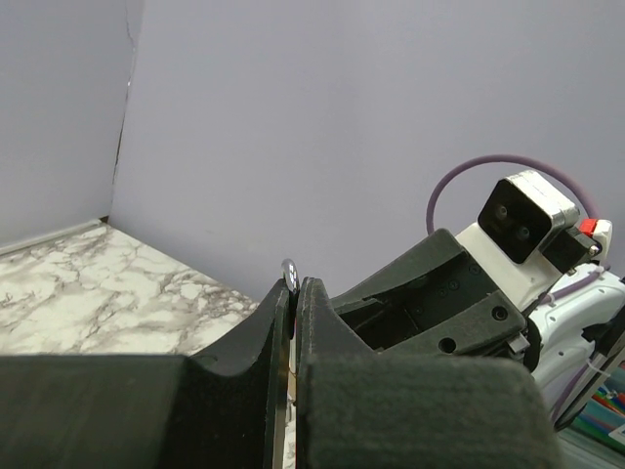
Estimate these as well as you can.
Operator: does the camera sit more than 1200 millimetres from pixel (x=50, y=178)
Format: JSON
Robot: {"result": false}
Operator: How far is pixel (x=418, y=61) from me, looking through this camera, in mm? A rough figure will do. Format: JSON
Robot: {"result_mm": 636}
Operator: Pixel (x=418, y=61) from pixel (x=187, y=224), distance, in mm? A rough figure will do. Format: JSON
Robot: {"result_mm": 574}
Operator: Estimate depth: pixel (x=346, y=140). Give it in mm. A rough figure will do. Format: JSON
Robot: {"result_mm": 707}
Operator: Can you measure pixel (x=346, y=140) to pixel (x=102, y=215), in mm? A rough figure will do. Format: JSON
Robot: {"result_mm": 600}
